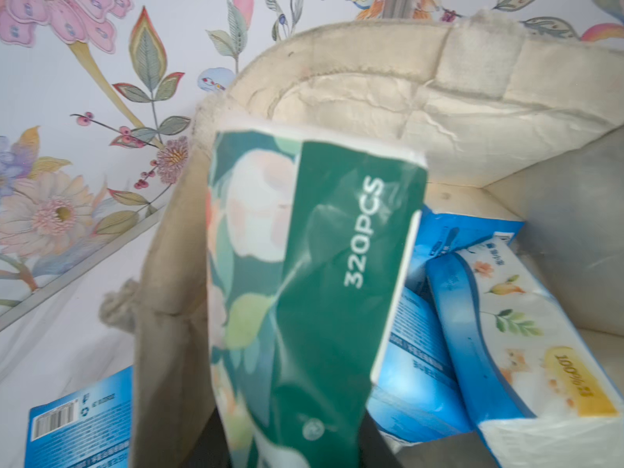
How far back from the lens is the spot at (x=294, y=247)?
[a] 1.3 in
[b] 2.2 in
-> b
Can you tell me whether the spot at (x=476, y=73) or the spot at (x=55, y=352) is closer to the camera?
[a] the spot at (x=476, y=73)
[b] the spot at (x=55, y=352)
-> a
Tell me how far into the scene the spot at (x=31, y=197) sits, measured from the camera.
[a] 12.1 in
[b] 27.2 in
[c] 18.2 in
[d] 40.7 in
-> a
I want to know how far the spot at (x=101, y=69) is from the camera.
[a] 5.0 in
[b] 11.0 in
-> b
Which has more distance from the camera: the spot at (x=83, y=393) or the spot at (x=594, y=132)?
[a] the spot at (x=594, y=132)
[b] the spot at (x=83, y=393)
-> b
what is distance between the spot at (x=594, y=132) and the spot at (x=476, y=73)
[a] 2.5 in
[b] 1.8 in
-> a
